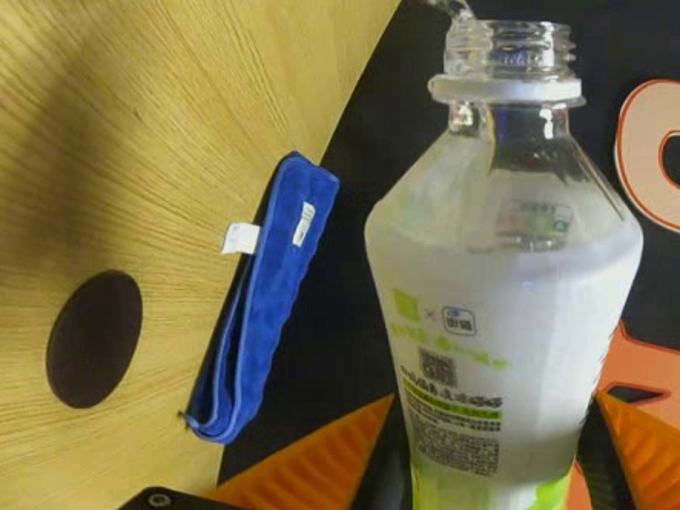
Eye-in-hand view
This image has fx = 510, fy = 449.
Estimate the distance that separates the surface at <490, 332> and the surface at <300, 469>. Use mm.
62

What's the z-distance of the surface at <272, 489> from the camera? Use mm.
98

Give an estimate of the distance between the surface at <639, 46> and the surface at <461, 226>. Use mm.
613

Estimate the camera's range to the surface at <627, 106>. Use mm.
492

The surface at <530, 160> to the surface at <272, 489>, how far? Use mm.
94

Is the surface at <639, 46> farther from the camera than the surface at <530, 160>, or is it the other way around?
surface at <639, 46>

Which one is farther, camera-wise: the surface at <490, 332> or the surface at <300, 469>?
surface at <300, 469>

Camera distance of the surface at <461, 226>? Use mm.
78

